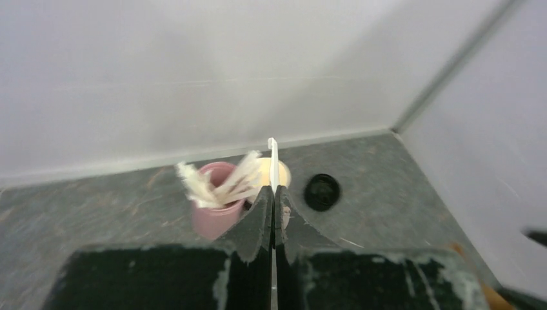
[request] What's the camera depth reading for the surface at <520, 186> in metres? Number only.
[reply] 0.707
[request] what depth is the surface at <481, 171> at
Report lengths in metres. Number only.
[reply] 0.786
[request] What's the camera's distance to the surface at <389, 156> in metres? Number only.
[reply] 0.923
